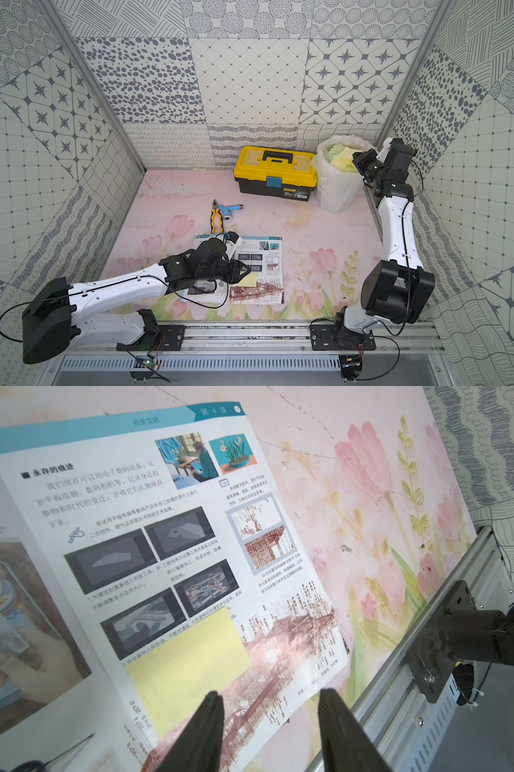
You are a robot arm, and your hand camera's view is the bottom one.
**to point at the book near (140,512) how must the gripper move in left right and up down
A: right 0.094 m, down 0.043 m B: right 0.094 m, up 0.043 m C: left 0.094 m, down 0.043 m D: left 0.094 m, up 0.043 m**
D

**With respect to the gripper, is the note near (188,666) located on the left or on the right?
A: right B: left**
B

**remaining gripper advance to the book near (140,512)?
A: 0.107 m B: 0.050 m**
A

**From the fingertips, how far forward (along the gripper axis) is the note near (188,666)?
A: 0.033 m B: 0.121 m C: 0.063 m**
C

